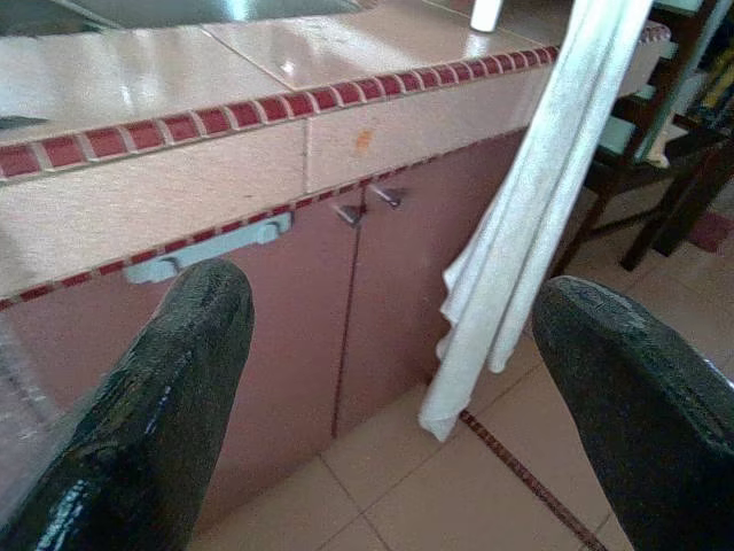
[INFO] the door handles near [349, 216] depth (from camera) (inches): 19.4
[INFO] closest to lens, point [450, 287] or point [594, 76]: point [594, 76]
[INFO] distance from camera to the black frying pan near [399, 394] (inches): not in this picture
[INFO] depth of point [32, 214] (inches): 9.4
